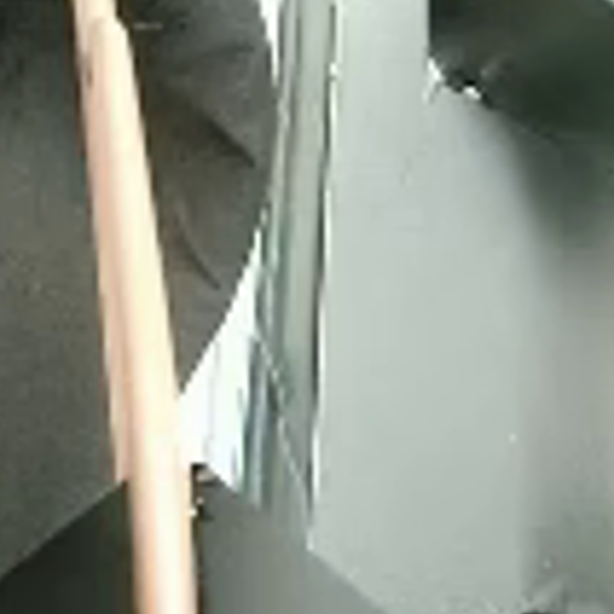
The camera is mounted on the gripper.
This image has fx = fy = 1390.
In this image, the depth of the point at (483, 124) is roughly 20.3 in.
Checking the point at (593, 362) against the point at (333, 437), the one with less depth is the point at (333, 437).
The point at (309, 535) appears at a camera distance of 14.8 in.
